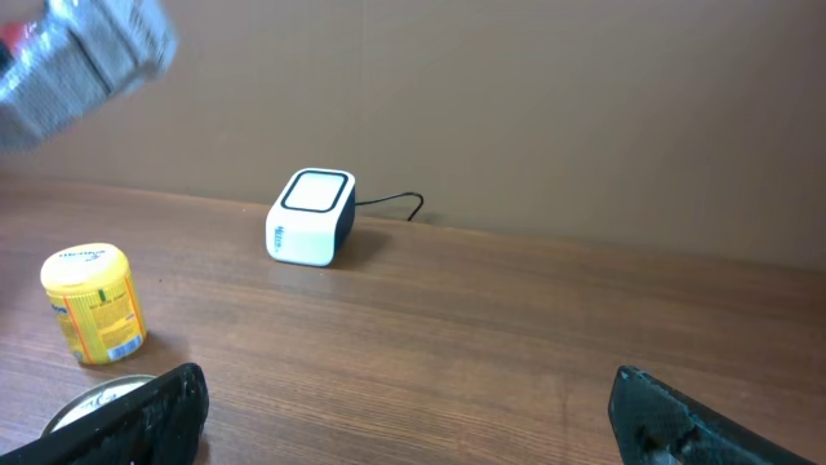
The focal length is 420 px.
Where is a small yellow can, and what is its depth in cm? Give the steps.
Position in the image: (84, 273)
Edges: (76, 247), (114, 360)
Size in pixels = sqrt((114 - 76)^2 + (360 - 247)^2) = 119 px
Real size: about 10.1 cm
Depth = focal length * real size / size in pixels = 420 * 10.1 / 119 = 35.6 cm
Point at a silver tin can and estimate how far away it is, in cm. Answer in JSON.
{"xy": [87, 401], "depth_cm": 27.9}
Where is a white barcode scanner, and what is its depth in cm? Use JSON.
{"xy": [311, 217], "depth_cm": 50.6}
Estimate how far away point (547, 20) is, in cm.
52.1
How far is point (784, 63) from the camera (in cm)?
49.0
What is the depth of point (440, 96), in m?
0.585
